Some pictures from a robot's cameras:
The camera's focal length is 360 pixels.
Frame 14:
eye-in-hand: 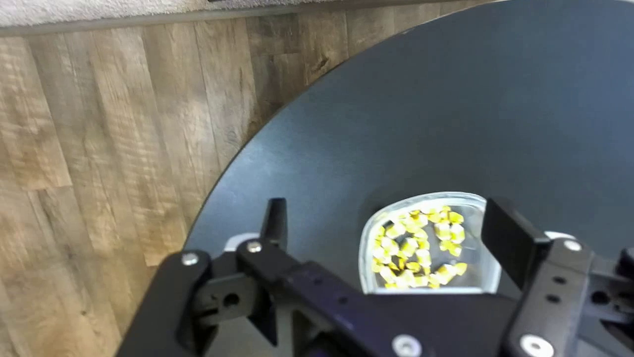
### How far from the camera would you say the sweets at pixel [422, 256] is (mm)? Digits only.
493

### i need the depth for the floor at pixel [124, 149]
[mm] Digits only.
1188

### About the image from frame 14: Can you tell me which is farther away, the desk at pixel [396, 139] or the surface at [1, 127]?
surface at [1, 127]

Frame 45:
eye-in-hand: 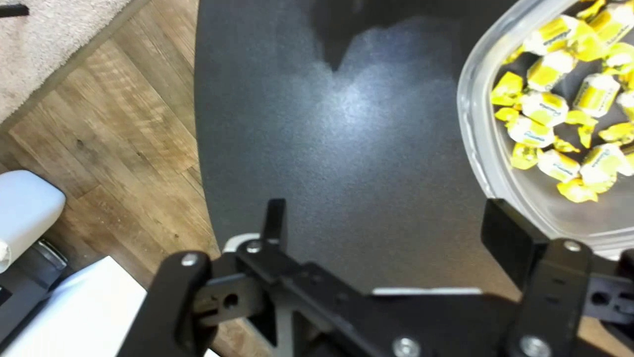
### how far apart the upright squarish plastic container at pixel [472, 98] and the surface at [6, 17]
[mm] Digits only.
1320

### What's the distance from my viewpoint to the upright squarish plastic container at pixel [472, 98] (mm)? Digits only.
207

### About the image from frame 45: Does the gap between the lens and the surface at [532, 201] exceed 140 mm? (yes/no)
Yes.

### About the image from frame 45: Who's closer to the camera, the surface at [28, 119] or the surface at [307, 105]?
surface at [307, 105]

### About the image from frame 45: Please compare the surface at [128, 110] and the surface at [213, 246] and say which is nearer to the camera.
surface at [128, 110]

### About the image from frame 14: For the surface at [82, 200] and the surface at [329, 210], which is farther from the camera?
surface at [82, 200]

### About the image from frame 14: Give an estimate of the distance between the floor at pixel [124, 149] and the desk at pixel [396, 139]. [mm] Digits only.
1044

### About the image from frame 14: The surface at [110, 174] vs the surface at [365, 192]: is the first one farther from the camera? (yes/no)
Yes.

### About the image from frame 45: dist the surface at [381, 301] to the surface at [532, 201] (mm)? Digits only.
212

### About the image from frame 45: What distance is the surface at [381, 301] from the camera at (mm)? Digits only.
89

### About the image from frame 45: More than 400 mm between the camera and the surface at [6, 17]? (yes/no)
Yes.

